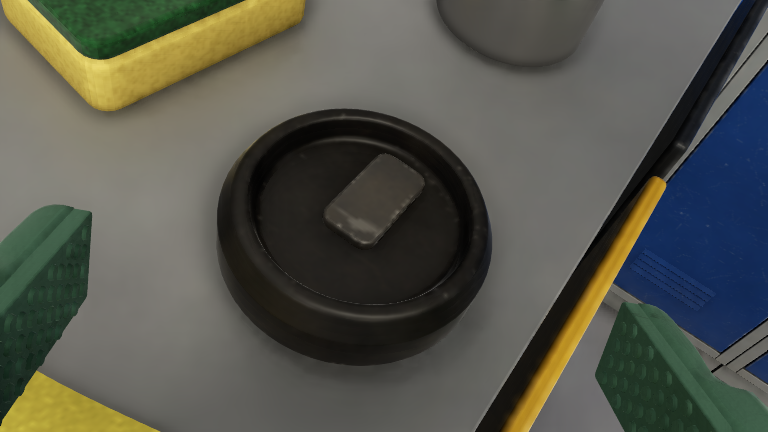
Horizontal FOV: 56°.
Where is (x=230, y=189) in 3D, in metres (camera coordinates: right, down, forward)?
(-0.043, -0.007, 0.200)

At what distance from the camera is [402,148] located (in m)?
0.228

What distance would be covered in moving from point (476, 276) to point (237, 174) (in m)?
0.073

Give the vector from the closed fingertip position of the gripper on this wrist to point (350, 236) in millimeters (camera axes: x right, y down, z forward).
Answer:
(-5, -12, 52)

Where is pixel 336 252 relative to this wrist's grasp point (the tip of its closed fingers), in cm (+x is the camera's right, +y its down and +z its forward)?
(-0.9, -0.7, 5.2)

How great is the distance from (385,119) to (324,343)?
7.6 centimetres

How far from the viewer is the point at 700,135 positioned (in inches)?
39.83

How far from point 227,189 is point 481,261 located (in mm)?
75

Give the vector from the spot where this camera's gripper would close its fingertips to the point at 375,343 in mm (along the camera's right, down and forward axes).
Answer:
(3, 16, 37)

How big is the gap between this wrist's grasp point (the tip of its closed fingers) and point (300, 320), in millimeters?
39

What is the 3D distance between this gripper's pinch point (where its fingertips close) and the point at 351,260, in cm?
5.2

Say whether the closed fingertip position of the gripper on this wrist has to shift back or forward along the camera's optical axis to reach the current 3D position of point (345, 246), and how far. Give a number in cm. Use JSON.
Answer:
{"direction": "forward", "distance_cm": 5.4}

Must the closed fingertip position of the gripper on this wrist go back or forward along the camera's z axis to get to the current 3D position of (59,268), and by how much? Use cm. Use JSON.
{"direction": "back", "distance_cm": 2.6}

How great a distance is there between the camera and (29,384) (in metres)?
0.185

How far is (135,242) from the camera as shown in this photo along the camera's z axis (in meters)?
0.217

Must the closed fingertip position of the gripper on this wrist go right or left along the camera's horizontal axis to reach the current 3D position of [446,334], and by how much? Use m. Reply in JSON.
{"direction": "right", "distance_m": 0.023}

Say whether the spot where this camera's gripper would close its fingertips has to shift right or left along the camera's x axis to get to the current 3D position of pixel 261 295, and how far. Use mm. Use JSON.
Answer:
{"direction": "left", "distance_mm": 27}

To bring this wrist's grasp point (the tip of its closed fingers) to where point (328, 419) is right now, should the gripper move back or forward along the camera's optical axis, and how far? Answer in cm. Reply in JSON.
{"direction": "forward", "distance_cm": 4.5}

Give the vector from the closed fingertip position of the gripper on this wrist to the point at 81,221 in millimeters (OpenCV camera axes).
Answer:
(-52, -16, -16)

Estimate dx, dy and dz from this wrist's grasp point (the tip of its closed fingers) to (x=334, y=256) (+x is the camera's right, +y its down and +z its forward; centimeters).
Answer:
(-0.9, -0.6, 5.1)
